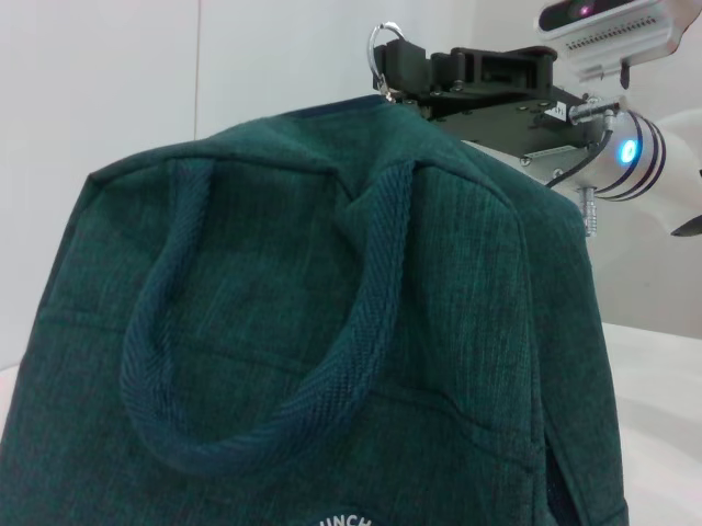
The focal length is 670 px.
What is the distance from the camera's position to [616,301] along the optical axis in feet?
5.26

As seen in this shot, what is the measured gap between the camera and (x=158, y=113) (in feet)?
1.97

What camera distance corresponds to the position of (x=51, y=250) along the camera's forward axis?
20.29 inches

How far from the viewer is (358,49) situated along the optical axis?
38.49 inches

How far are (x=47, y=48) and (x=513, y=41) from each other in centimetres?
132.2

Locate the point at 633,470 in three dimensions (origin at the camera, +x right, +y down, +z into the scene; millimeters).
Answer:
(187, 132, 437)

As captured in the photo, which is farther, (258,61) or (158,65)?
(258,61)

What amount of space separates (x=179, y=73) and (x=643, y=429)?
49.4cm

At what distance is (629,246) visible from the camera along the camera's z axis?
5.168 feet

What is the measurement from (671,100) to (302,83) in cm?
103.9

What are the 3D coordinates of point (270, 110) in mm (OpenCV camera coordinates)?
(-86, -183, 779)

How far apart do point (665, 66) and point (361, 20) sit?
87.2cm

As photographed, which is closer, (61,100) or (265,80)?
(61,100)

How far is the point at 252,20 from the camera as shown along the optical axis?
0.71 metres

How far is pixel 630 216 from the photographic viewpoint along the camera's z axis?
156.6 cm

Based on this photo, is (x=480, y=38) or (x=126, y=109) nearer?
(x=126, y=109)

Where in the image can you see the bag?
(330, 330)

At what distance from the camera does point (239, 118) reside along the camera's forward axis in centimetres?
72.4
